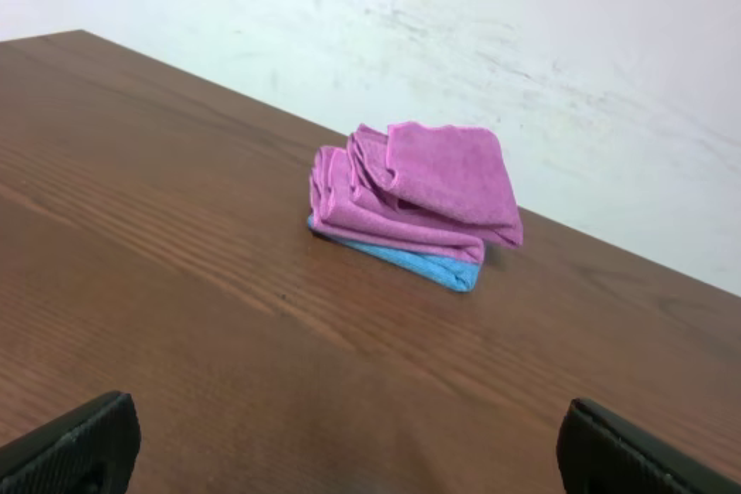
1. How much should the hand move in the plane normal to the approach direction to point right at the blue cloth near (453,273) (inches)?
Right: 3.7in and down: 4.7in
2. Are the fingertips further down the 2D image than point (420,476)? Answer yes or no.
No
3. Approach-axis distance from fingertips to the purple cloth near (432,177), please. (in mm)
298mm
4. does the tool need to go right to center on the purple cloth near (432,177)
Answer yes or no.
Yes
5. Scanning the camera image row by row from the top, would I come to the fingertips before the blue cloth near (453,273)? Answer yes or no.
No
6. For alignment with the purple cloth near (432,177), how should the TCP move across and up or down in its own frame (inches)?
Right: 2.8in and down: 1.4in
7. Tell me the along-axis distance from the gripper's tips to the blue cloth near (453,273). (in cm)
28.3cm
